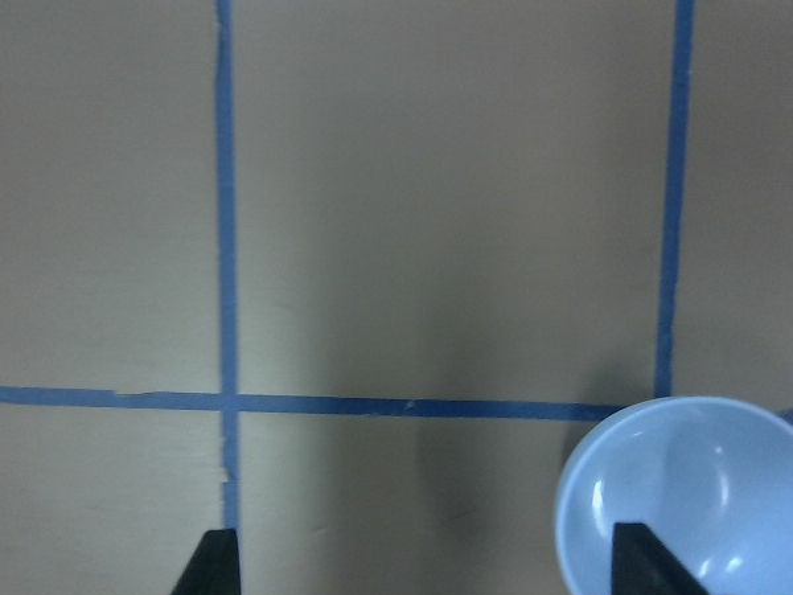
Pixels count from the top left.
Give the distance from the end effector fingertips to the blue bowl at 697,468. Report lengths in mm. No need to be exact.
Distance from the fingertips to the blue bowl at 697,468: 239mm.

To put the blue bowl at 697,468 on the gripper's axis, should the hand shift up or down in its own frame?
The gripper should go down.

